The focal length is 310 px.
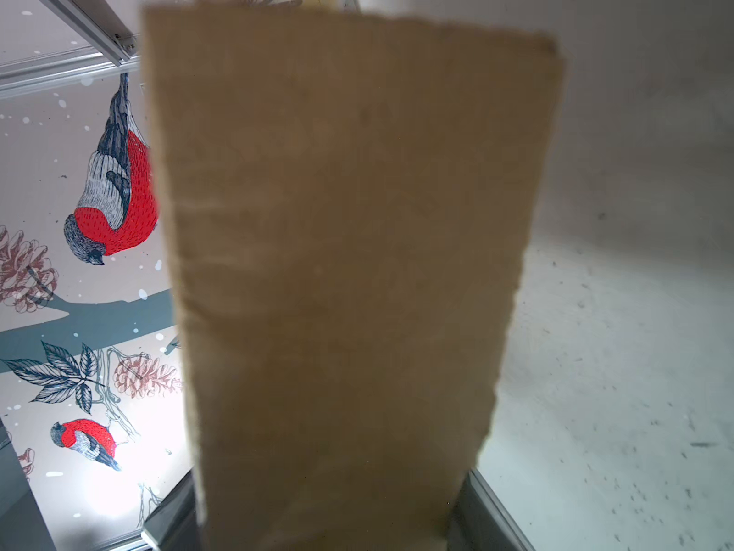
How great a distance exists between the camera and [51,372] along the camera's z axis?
691 mm

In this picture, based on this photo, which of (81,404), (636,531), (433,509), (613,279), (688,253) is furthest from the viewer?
(81,404)

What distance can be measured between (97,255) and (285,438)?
861mm

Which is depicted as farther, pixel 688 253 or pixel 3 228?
pixel 3 228

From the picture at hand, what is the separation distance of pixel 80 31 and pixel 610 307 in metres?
0.80

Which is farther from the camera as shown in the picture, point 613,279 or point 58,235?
point 58,235

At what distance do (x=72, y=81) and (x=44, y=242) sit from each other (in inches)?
13.22

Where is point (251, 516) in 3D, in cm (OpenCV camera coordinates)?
(-2.5, 4.7, 6.4)

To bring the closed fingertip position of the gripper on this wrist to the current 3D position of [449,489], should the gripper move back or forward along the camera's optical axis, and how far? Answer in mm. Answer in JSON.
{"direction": "back", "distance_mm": 23}

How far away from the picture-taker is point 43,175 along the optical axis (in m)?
0.61

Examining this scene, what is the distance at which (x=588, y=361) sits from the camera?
186 mm

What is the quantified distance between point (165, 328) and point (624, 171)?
85.3cm

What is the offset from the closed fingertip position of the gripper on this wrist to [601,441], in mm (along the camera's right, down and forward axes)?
(144, 41, 98)

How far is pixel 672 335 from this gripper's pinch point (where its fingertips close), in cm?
14.5

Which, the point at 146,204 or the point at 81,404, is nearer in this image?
the point at 146,204

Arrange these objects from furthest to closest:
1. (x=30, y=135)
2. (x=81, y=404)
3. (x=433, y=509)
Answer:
(x=81, y=404), (x=30, y=135), (x=433, y=509)

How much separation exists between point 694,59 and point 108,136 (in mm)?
876

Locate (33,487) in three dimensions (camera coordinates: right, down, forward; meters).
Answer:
(-0.858, 0.510, 0.728)

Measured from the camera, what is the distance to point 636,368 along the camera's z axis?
16.0 centimetres

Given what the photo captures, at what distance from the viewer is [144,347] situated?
72.0 centimetres

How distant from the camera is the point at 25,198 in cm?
61.5

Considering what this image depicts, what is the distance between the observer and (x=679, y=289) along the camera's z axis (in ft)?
0.44

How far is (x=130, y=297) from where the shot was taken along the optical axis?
0.69m

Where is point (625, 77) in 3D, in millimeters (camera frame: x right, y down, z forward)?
(101, -73, 130)

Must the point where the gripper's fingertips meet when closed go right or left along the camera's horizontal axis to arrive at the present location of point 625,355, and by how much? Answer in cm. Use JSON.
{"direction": "right", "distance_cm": 13.5}

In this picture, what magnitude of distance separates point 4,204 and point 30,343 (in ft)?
1.00

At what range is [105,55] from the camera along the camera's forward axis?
0.55 metres
